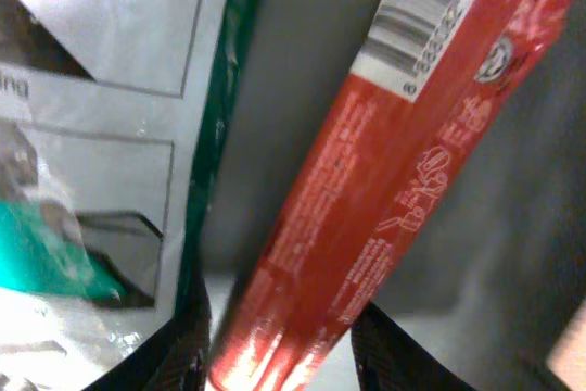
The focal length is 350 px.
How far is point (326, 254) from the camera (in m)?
0.074
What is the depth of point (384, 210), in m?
0.070
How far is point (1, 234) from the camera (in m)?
0.073
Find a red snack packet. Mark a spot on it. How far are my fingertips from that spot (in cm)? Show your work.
Where the fingertips would meet: pixel (273, 320), depth ≈ 9.5 cm
Red snack packet: pixel (416, 109), depth ≈ 6.2 cm
Forward = object depth − fingertip depth = 6.2 − 9.5 = -3.3 cm
Right of the fingertips ≈ 2.6 cm
Down from the fingertips ≈ -4.9 cm
Total distance = √(forward² + right² + down²) = √((-3.3)² + 2.6² + (-4.9)²) = 6.5 cm
